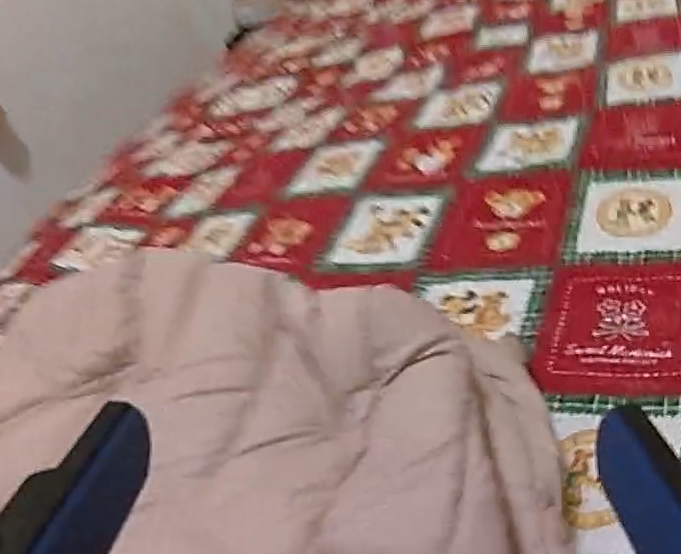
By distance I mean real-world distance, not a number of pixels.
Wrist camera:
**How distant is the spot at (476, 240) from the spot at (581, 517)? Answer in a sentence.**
Taking depth into account, the spot at (581, 517) and the spot at (476, 240) are 209 mm apart.

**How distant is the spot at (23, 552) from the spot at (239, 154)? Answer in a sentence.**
Taking depth into account, the spot at (239, 154) and the spot at (23, 552) are 658 mm apart.

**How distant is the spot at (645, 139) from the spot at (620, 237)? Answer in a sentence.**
Taking depth into account, the spot at (620, 237) and the spot at (645, 139) are 104 mm apart.

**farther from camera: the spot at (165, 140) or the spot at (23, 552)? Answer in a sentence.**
Between the spot at (165, 140) and the spot at (23, 552), the more distant from the lens is the spot at (165, 140).

